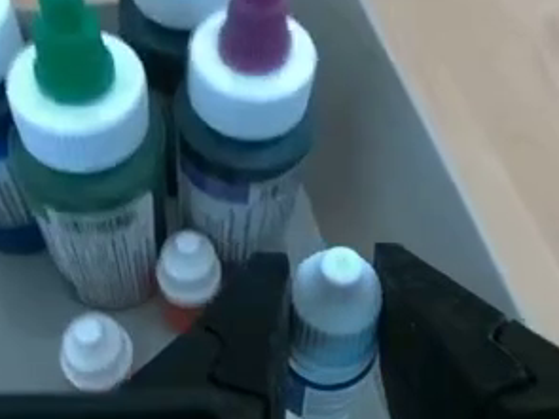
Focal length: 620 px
From where the picture was taken, the surface at column 192, row 296 is about 16.5 centimetres away.
Looking at the surface at column 395, row 122 and the small white-capped bottle @ column 324, row 319, the one further back is the surface at column 395, row 122.
For the surface at column 474, row 418 versus the surface at column 169, row 44, closer to the camera is the surface at column 474, row 418.
The depth of the surface at column 349, row 342 is 9.9 centimetres.
In camera coordinates, the surface at column 288, row 239 has a depth of 21.0 centimetres.
Looking through the camera, the surface at column 465, row 222 is about 14.5 centimetres away.
The direct distance between the small white-capped bottle @ column 324, row 319 and the surface at column 192, row 296 works out to 7.4 centimetres.
The vector from the surface at column 465, row 222 to the surface at column 349, row 342 has a length of 5.9 centimetres.
